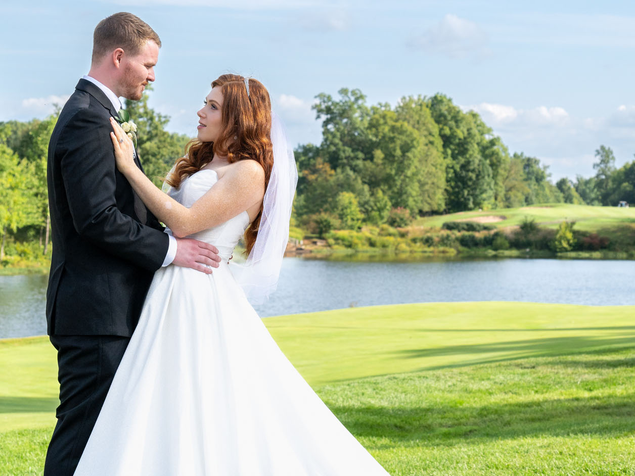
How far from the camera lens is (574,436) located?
825 cm

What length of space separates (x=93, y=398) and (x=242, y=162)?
1.29 metres

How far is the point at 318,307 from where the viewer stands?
3643 centimetres

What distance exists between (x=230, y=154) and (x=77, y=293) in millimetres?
978

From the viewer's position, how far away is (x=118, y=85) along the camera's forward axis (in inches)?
156

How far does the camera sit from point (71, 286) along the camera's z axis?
3.88m

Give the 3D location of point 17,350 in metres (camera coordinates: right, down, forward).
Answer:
(-6.33, 2.39, 18.16)

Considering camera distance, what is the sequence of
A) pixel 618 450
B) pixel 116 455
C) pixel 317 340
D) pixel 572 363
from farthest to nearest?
pixel 317 340 > pixel 572 363 > pixel 618 450 > pixel 116 455

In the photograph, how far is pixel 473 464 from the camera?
7008 millimetres

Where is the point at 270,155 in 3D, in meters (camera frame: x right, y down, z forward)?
(-0.23, -0.40, 4.24)

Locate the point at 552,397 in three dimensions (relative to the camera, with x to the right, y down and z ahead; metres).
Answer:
(3.11, 2.11, 11.39)

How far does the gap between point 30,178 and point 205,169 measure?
53772mm

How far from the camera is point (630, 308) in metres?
23.8

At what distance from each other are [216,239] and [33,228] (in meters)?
56.9

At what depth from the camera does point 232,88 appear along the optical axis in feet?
13.7

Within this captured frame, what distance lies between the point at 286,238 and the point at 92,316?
3.49ft

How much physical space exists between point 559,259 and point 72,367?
7471cm

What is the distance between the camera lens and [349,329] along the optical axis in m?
21.3

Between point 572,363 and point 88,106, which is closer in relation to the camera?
point 88,106

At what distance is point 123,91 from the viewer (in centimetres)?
397

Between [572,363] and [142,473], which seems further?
[572,363]

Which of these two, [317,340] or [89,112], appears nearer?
[89,112]

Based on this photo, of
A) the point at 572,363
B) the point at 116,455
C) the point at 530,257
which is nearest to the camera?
the point at 116,455
